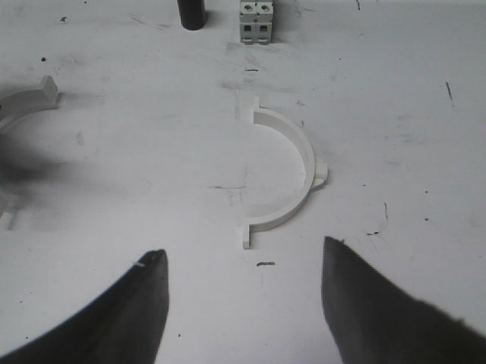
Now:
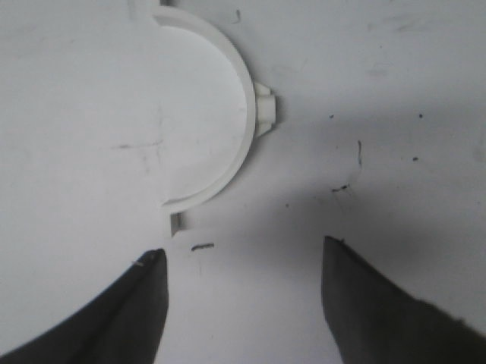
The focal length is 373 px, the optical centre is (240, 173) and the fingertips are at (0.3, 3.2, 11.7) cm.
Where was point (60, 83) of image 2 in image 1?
[182, 146]
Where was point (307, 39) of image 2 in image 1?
[346, 139]
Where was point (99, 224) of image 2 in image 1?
[190, 237]
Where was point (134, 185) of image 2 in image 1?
[220, 212]
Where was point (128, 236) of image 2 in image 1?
[210, 248]
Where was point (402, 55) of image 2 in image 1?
[409, 155]
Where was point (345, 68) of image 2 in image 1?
[372, 158]
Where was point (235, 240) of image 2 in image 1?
[291, 260]
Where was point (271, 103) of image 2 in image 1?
[325, 165]
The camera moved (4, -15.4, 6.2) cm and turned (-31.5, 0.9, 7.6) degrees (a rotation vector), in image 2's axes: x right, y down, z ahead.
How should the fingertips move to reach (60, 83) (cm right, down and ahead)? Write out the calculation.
Same point in image 1: (182, 146)
Lens distortion: small
Corrected for the turn = (182, 146) rotated by (31.5, -0.9, -7.6) degrees = (143, -83)
Shift in y = -83 - 83 = -166 px
Pixels from centre = -83 - 173 = -256 px
Depth = (focal length · move down - pixels from centre · move ahead) / shift = (373 · (-15.4) - (-256) · 6.2) / (-166) = (-5744.2 - (-1587.2)) / (-166) = -4157 / (-166) = 25.0 cm
Right of the camera = (x - centre x) · depth / focal length = (60 - 240) · 25.0 / 373 = -12.1 cm
Down from the camera = (y - centre y) · depth / focal length = (83 - 173) · 25.0 / 373 = -6.0 cm
Offset = (right, down, depth) - fingertips = (-12.1, -6.0, 25.0) - (0.3, 3.2, 11.7) = (-12.4, -9.2, 13.3) cm
Would closing now pinch that exact spot? no
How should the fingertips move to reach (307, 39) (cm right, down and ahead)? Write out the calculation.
Same point in image 1: (346, 139)
Lens distortion: small
Corrected for the turn = (346, 139) rotated by (31.5, -0.9, -7.6) degrees = (343, -123)
Shift in y = -123 - 39 = -162 px
Pixels from centre = -123 - 173 = -296 px
Depth = (focal length · move down - pixels from centre · move ahead) / shift = (373 · (-15.4) - (-296) · 6.2) / (-162) = (-5744.2 - (-1835.2)) / (-162) = -3909 / (-162) = 24.1 cm
Right of the camera = (x - centre x) · depth / focal length = (307 - 240) · 24.1 / 373 = 4.3 cm
Down from the camera = (y - centre y) · depth / focal length = (39 - 173) · 24.1 / 373 = -8.7 cm
Offset = (right, down, depth) - fingertips = (4.3, -8.7, 24.1) - (0.3, 3.2, 11.7) = (4.0, -11.9, 12.4) cm
Would closing now pinch that exact spot? no
